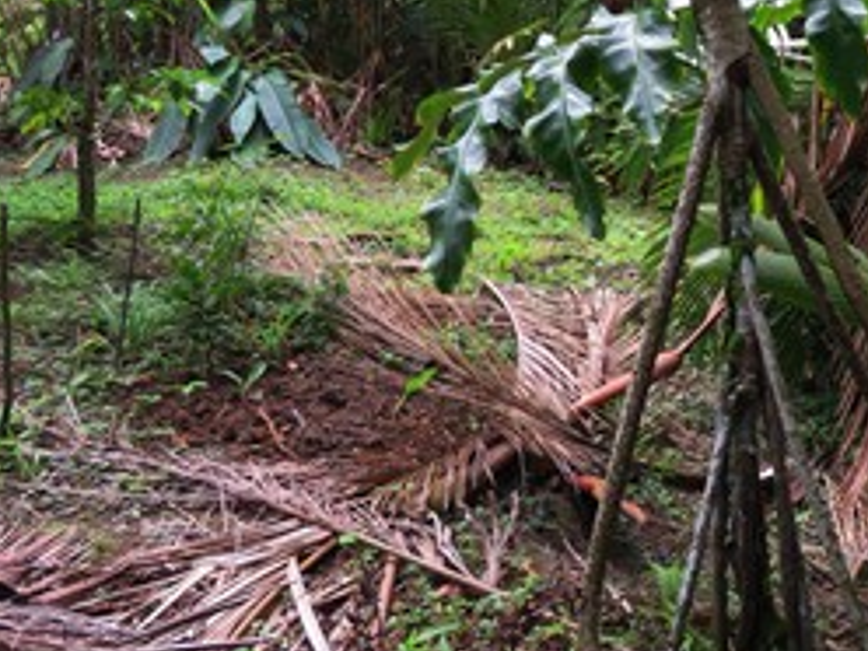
From the camera's viewpoint, the farther of the broad green leaf at (565,131) and point (540,463) is point (540,463).
From the camera's viewpoint, the farther of point (348,544) and point (862,204) is point (862,204).
The Euclidean distance from point (540,463) to the broad green leaf at (565,131) measures 1.17 meters.
Point (127,351) appears at a camera distance of 5.22 meters.
